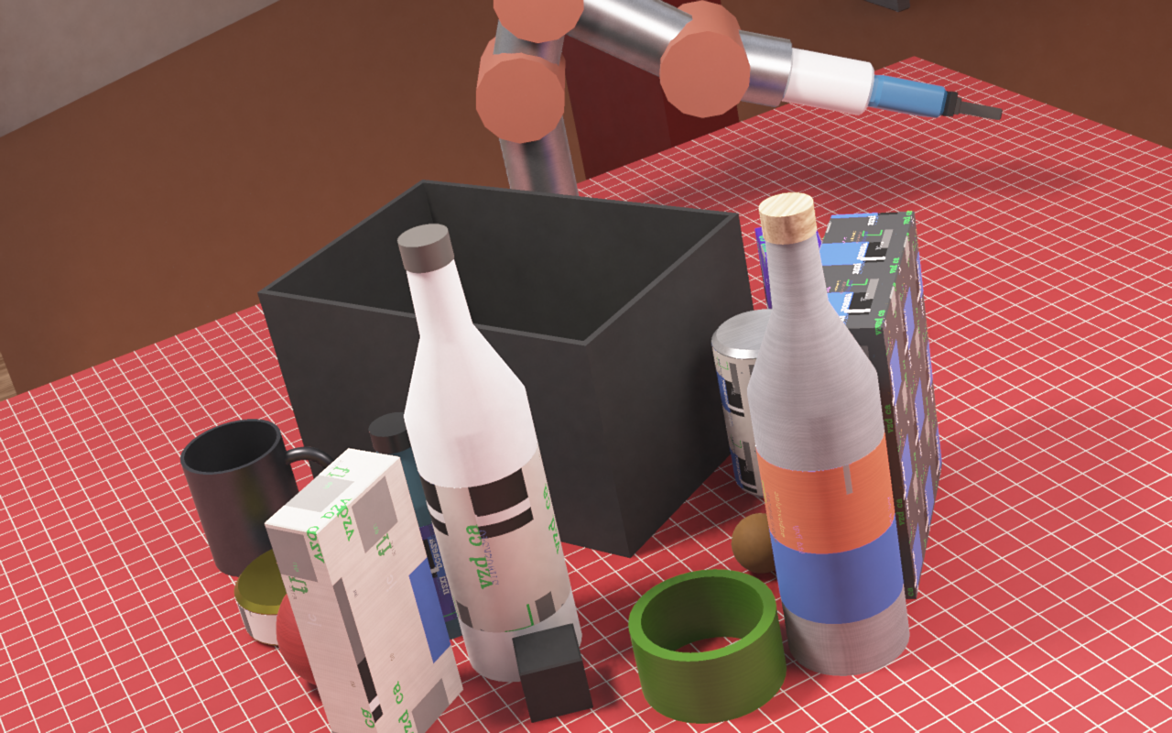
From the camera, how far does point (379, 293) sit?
4.833ft

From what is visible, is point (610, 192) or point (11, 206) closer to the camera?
point (610, 192)

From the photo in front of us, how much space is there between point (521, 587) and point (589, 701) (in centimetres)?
8.2

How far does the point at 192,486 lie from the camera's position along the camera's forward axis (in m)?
1.33

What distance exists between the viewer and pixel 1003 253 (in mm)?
1573

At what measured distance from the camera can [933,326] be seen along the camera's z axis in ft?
4.87

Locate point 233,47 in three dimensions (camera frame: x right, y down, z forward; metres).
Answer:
(-0.965, -0.873, 5.045)

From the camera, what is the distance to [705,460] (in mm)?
1345

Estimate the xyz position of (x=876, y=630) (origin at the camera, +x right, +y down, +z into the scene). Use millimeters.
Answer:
(176, 160, 1116)

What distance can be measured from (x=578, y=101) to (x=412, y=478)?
5.423 feet

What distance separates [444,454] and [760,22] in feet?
11.38

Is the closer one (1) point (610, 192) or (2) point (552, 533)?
(2) point (552, 533)

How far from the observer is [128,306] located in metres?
3.65

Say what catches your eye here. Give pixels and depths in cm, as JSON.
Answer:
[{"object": "mug", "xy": [243, 488], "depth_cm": 131.4}, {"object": "bottle", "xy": [823, 464], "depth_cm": 105.4}]

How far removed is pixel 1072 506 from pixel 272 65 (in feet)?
12.73

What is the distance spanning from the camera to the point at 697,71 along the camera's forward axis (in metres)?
1.52

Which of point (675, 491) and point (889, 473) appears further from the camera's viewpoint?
point (675, 491)

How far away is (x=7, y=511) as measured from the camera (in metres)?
1.50
